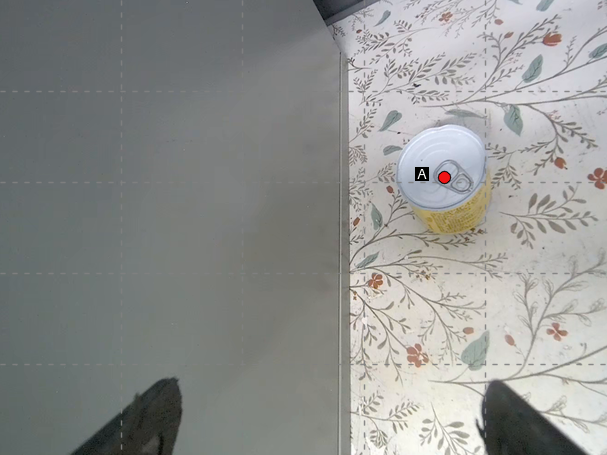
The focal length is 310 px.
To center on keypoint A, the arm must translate right.
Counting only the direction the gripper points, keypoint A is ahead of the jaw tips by 7 in.
